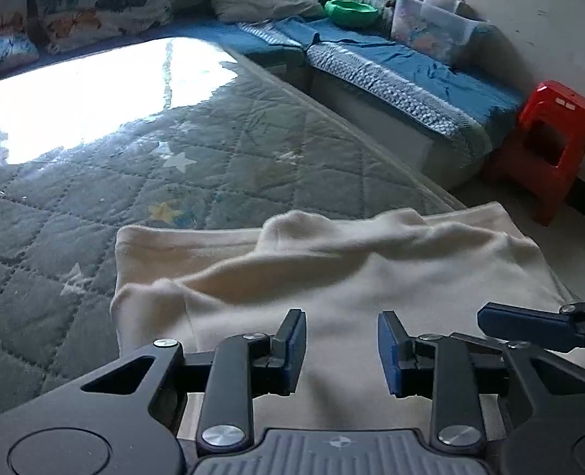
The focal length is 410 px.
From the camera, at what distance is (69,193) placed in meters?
0.260

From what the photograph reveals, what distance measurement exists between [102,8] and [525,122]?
5.895 ft

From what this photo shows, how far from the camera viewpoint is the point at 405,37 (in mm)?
1734

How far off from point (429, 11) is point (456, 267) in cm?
178.1

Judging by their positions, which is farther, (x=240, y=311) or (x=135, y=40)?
(x=135, y=40)

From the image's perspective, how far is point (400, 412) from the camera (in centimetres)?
15.9

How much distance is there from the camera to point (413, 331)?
19.6cm

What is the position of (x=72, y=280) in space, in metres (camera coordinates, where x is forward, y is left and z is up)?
(0.209, 0.127, -0.025)

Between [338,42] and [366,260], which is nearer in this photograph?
[366,260]

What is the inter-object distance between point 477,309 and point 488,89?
1633 mm

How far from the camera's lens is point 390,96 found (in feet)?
4.541

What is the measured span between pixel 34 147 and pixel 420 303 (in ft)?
1.061

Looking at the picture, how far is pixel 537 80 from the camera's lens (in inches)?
61.24

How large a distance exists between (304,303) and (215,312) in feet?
0.145

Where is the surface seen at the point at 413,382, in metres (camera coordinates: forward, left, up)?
(0.100, -0.031, -0.039)

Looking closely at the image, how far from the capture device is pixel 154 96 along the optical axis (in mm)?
377

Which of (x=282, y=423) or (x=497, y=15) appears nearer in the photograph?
(x=282, y=423)

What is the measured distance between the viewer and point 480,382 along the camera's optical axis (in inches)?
3.56

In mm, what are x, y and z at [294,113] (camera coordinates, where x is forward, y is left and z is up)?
(390, -1, 121)

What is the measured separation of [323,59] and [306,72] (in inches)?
4.32

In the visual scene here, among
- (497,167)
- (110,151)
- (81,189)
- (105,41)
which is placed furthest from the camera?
(497,167)

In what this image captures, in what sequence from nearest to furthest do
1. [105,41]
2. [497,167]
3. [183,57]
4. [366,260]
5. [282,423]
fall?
[282,423], [366,260], [183,57], [105,41], [497,167]

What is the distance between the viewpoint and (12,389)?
0.156 m
